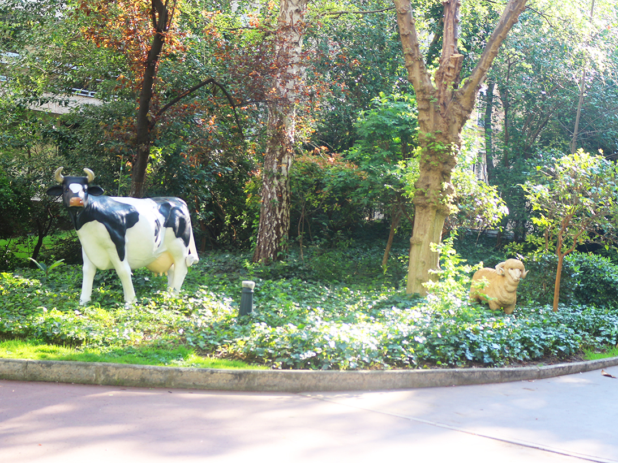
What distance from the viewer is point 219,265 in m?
16.0

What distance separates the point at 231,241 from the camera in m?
20.6

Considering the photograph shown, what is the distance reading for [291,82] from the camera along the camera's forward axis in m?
15.2

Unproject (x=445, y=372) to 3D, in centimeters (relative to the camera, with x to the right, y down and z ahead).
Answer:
(167, 173, 772)

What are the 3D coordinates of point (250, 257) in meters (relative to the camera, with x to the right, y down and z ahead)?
(-1.52, 0.68, 16.62)

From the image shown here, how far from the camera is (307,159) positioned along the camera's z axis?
16.9m

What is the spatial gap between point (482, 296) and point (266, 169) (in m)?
6.46

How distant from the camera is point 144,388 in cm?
674

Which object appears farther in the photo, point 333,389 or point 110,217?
point 110,217

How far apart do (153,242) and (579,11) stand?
11841 millimetres

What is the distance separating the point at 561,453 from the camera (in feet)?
17.6

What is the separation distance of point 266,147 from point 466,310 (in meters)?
7.72

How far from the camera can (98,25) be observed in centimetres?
1303

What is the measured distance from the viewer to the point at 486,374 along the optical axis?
8045mm

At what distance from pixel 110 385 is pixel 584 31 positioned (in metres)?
13.8

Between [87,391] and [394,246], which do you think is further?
[394,246]

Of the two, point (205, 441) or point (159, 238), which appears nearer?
point (205, 441)

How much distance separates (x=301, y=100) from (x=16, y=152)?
7687 mm

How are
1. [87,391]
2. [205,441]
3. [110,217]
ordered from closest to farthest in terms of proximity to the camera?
[205,441], [87,391], [110,217]

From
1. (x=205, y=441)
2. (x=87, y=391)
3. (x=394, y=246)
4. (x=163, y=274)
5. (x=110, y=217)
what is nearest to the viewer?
(x=205, y=441)

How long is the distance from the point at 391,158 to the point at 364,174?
2.98 ft

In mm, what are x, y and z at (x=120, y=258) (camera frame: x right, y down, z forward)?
(-2917, 421, 9858)

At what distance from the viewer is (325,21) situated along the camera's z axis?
64.6 ft
